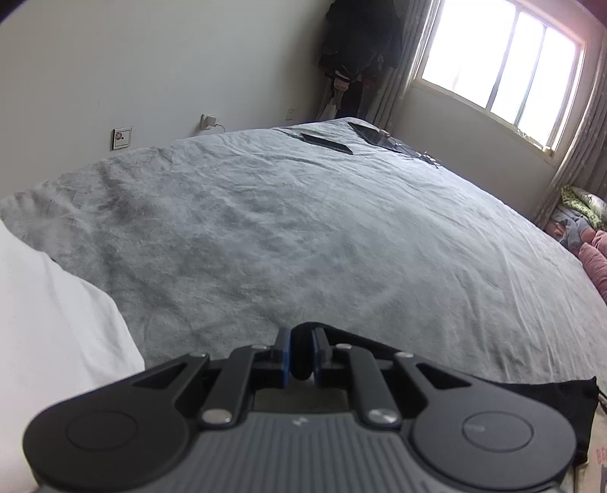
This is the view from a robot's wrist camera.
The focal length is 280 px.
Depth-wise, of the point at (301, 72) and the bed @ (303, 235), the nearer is the bed @ (303, 235).
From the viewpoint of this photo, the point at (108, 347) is 15.1 cm away.
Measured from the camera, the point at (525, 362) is 27.5 cm away.
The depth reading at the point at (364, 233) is 40.5 cm.
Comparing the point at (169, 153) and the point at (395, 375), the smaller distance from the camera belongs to the point at (395, 375).
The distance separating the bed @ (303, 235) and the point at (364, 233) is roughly 10.2 cm.
